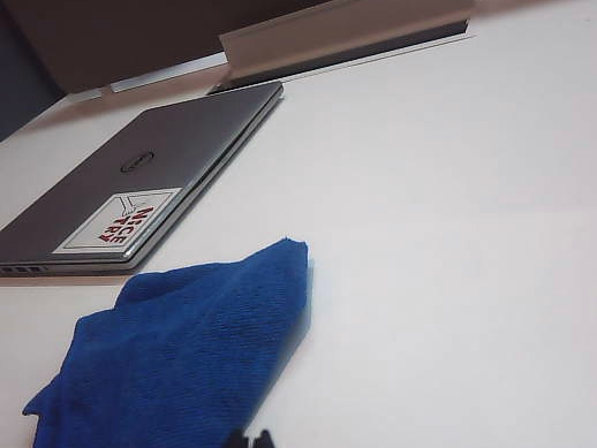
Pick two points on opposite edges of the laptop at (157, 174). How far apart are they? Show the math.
Real span ≈ 33.9 cm
Edges: (37, 275), (266, 84)
Apparent span = √((266 − 37)² + (275 − 84)²) = 298 px
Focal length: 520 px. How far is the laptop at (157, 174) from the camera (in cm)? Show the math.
Depth = focal length × real span / apparent span = 520 × 33.9 / 298 = 59.2 cm
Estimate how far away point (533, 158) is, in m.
0.359
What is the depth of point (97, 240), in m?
0.459
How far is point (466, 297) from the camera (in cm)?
28.0
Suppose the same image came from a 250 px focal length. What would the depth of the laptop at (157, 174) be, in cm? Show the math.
Depth = focal length × real span / apparent span = 250 × 33.9 / 298 = 28.4 cm
